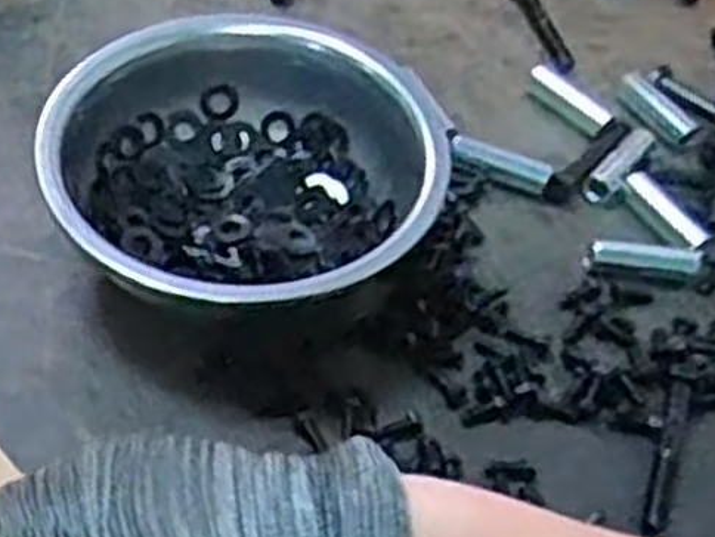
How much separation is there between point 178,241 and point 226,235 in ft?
0.076

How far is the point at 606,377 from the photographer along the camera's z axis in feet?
1.756

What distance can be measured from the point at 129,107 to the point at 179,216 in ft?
0.224

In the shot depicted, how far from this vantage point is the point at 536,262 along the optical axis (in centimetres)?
59.1

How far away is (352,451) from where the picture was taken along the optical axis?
11.84 inches

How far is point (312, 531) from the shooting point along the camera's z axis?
284 millimetres

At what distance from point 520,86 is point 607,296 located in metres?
0.156

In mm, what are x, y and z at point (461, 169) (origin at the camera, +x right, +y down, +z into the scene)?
(50, -49, 622)

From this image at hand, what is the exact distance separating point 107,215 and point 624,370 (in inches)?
9.53

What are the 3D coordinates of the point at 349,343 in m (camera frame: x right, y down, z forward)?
(-0.005, 0.034, 0.525)

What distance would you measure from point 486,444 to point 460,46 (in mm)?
283

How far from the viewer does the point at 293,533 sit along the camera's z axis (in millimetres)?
282

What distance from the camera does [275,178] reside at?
582mm

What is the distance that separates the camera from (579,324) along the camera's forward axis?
566 millimetres

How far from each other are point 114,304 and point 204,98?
13.1cm

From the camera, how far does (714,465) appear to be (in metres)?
0.528

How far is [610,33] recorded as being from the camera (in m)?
0.744

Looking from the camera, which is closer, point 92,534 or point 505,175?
point 92,534

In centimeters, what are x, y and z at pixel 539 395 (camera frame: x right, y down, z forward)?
(7.7, 5.7, 52.7)
